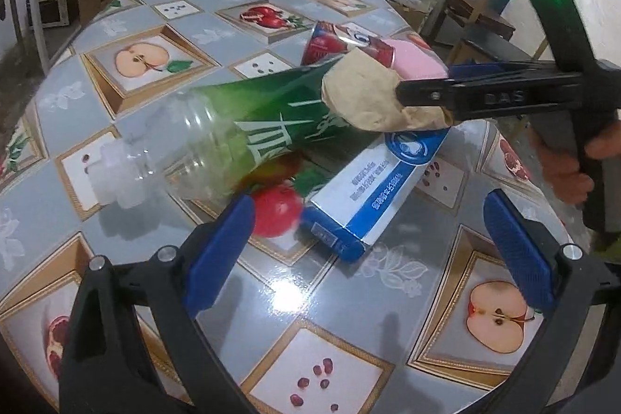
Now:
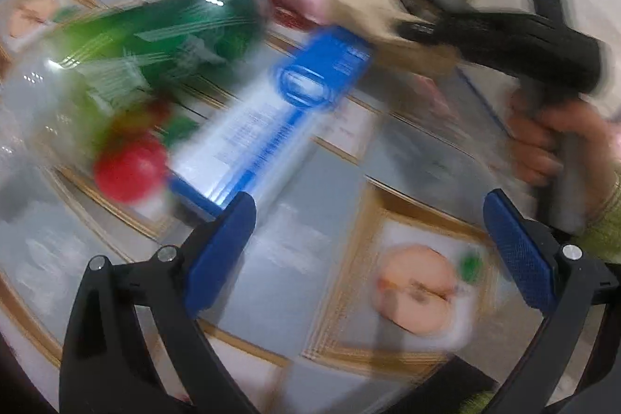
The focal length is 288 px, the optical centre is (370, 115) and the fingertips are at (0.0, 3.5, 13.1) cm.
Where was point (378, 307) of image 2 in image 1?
[469, 329]
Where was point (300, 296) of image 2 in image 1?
[408, 315]
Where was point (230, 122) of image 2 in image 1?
[355, 176]
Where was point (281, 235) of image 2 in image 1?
[393, 265]
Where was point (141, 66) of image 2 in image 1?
[287, 127]
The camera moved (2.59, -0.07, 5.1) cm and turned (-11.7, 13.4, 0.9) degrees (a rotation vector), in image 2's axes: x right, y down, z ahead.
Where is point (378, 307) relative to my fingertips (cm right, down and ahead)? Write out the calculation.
Match in image 1: (469, 329)
Lens distortion: too large to triangulate
Depth by eye ≈ 14.6 cm
Right of the camera ≈ 0.5 cm
Down from the camera ≈ 11.6 cm
From the fingertips = (right, down, depth) - fingertips = (0.5, 11.6, 14.6) - (0.0, 3.5, 13.1) = (0.5, 8.1, 1.5) cm
Between the fingers? no
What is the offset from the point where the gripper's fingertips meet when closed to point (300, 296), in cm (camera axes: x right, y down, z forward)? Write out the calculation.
Match in image 1: (408, 315)
Lens distortion: too large to triangulate
Depth by eye ≈ 13.1 cm
Right of the camera ≈ -3.8 cm
Down from the camera ≈ 9.8 cm
From the fingertips = (right, down, depth) - fingertips = (-3.8, 9.8, 13.1) - (0.0, 3.5, 13.1) = (-3.8, 6.3, 0.0) cm
Between the fingers? no
